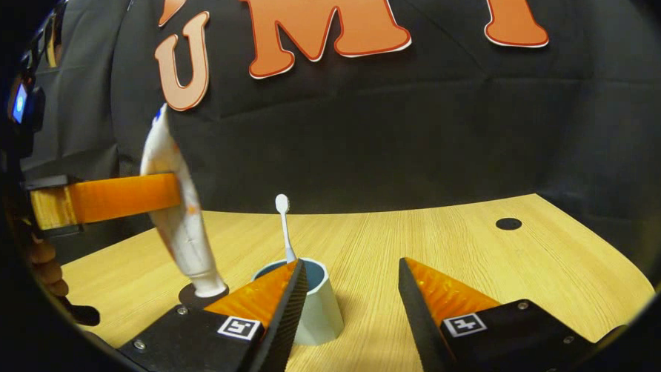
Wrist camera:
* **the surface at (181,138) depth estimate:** 624 millimetres
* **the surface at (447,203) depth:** 493 millimetres
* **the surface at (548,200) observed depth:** 387 millimetres
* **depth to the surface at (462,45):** 318 millimetres
